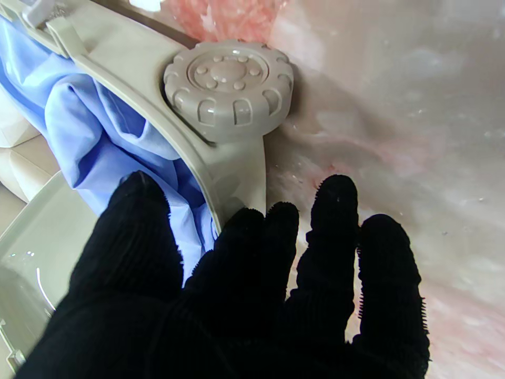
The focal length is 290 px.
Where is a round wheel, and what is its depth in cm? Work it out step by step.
Location: (228, 78)
Endpoints: (166, 96), (292, 85)
Apparent size = √((292 - 166)² + (96 - 85)²) = 126 px
Physical size ≈ 5.3 cm
Depth = focal length · physical size / apparent size = 290 · 5.3 / 126 = 12.2 cm
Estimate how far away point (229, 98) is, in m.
0.11
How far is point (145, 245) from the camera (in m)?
0.07
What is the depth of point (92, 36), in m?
0.14
